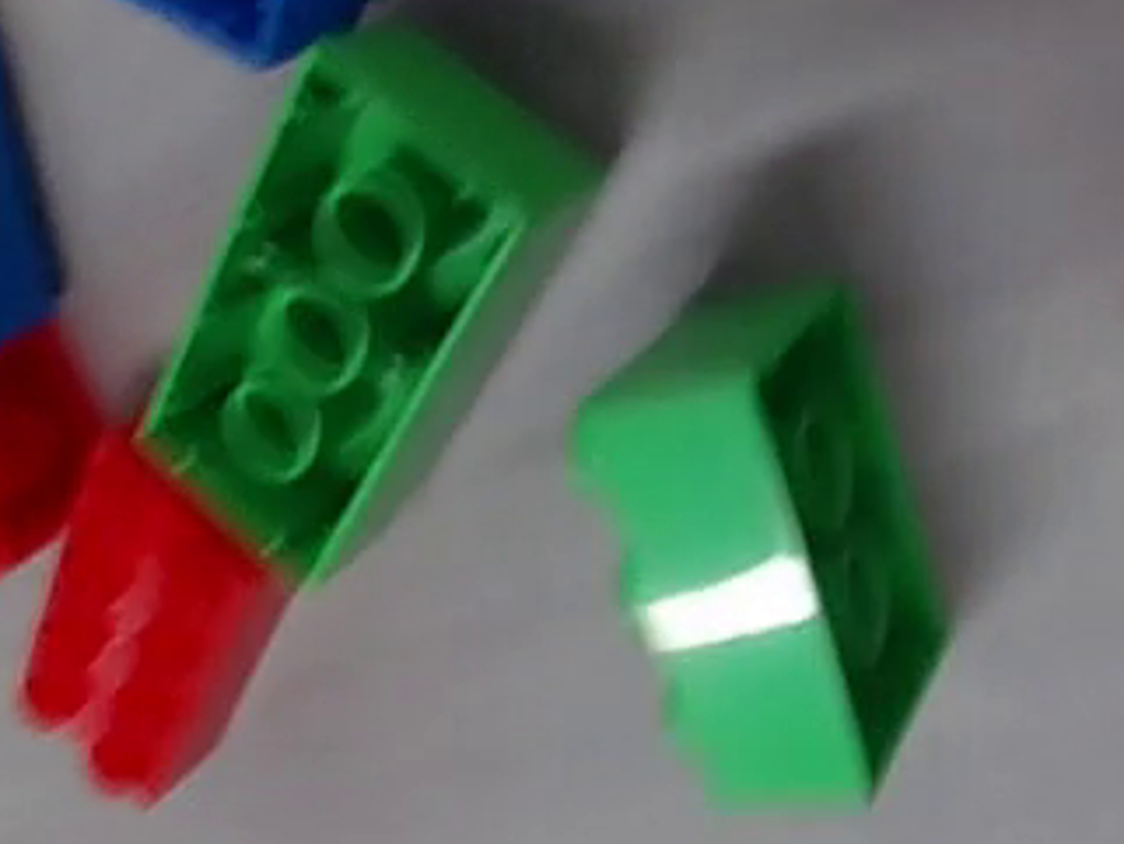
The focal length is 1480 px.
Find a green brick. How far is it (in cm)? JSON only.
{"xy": [411, 208], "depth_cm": 15.7}
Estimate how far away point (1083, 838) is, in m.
0.174
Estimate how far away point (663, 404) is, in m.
0.136
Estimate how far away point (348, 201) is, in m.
0.160
